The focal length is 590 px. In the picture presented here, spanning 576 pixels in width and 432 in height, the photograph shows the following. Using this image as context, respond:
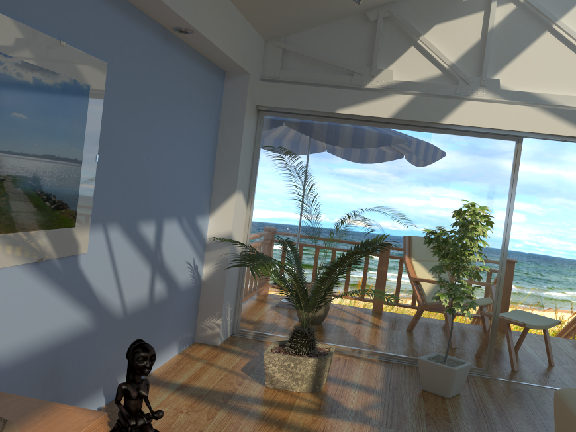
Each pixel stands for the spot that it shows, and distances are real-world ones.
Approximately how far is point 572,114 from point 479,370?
85.6 inches

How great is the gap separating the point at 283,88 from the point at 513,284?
25.6 feet

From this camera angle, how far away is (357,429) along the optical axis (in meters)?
3.41

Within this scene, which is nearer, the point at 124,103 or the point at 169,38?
the point at 124,103

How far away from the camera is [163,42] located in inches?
137

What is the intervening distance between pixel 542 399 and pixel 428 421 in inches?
47.9

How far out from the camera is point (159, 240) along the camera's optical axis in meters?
3.82

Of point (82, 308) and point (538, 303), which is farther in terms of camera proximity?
point (538, 303)

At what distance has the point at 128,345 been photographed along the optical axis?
3563 millimetres

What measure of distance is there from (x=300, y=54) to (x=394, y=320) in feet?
7.80

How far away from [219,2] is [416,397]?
2966mm

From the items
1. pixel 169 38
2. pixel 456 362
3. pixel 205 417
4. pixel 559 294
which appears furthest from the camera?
pixel 559 294

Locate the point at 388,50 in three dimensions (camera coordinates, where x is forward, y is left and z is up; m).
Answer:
(4.84, -0.83, 1.37)

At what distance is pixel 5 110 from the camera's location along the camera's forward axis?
2.20 m

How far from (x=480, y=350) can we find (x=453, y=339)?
23 centimetres

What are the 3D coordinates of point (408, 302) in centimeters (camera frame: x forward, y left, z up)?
(490, -101, -73)

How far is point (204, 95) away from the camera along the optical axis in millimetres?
4295

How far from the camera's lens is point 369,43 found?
4868 millimetres

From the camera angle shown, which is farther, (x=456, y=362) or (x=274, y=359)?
(x=456, y=362)

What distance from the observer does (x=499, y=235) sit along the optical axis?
4.75 meters

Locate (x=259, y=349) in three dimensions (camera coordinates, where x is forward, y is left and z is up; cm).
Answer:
(481, 23, -109)

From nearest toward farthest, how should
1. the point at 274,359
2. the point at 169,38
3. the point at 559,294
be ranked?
1. the point at 169,38
2. the point at 274,359
3. the point at 559,294

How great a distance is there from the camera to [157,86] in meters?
3.49
